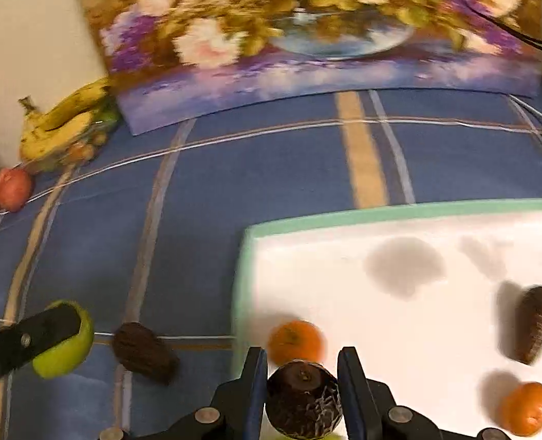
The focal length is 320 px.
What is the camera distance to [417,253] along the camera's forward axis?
21.8cm

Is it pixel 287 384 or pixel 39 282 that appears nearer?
pixel 287 384

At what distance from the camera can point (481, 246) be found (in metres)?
0.207

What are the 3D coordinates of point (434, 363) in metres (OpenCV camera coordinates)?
(0.106, 0.090, 0.168)

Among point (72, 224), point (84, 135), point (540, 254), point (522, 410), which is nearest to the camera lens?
point (522, 410)

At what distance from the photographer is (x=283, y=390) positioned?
0.100 m

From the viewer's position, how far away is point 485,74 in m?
0.313

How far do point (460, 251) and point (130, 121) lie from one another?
43.9 centimetres

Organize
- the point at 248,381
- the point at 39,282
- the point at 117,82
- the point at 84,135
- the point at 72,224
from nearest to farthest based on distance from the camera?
the point at 248,381
the point at 39,282
the point at 72,224
the point at 117,82
the point at 84,135

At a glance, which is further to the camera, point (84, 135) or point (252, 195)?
point (84, 135)

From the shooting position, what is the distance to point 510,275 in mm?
188

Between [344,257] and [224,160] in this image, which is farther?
[224,160]

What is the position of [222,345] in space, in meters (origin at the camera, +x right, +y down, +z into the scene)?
(-0.037, 0.090, 0.214)

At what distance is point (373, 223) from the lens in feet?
0.739

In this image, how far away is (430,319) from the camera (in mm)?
186

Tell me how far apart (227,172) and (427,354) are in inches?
9.70

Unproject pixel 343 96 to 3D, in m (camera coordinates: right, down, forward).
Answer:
(0.085, -0.155, 0.362)

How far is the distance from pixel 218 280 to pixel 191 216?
0.259 feet

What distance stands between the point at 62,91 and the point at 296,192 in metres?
0.469

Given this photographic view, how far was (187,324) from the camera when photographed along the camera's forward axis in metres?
0.231

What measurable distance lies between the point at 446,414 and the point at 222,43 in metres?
0.425

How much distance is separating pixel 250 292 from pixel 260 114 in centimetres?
23.9

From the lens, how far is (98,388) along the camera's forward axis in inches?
8.39
